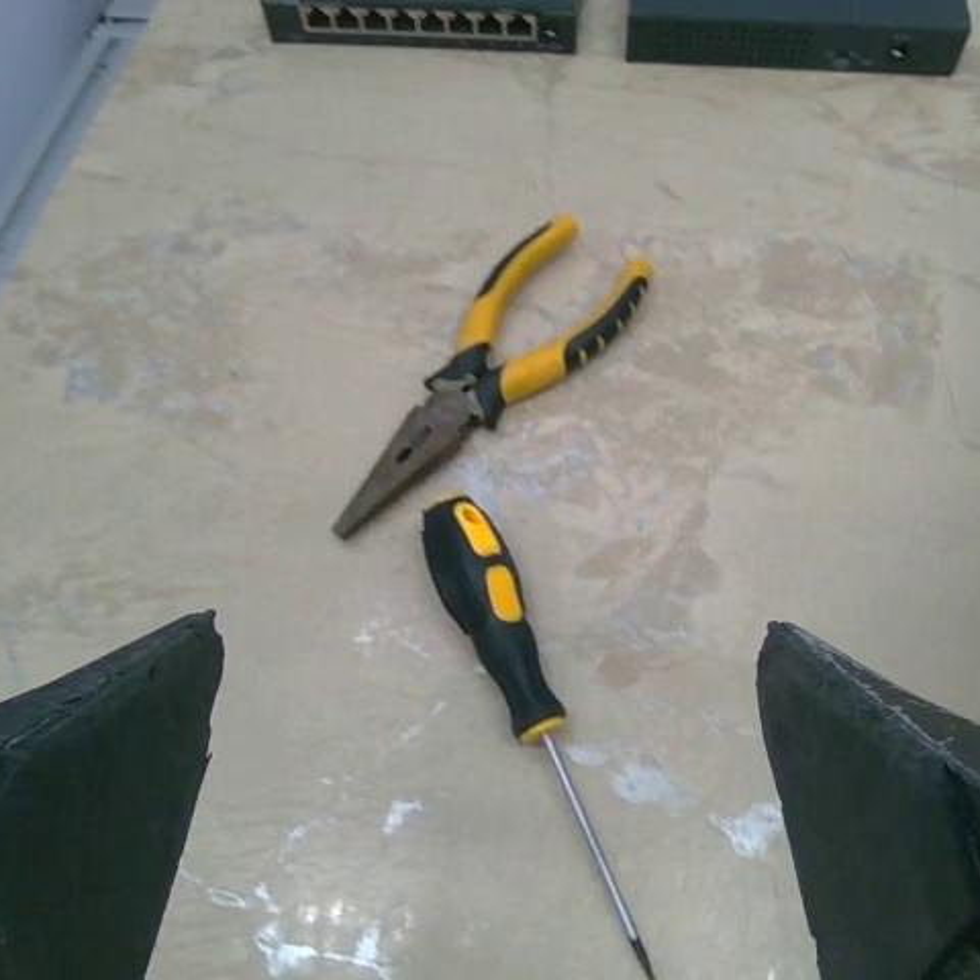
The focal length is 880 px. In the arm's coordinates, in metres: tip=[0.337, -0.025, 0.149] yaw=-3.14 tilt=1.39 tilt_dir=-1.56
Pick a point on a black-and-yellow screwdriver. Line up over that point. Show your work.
Black-and-yellow screwdriver: pixel (470, 566)
Where the gripper would land: (531, 811)
Offset right in the image ~ -0.018 m
Offset up in the image ~ 0.069 m
Image right, in the arm's axes = (cos(yaw), sin(yaw)) = (cos(-3.14), sin(-3.14)) = (-1.000, -0.002)
Image up, in the arm's axes = (-sin(yaw), cos(yaw)) = (0.002, -1.000)
Move = offset right * image right + offset up * image up = -0.018 * (-1.000, -0.002) + 0.069 * (0.002, -1.000) = (0.018, -0.069) m
Goal = tip + move = (0.337, -0.025) + (0.018, -0.069) = (0.355, -0.094) m
Distance to move = sqrt(0.018**2 + (-0.069)**2) = 0.071 m
Already lined up (within 0.02 m)? 0.071 >= 0.02, so no
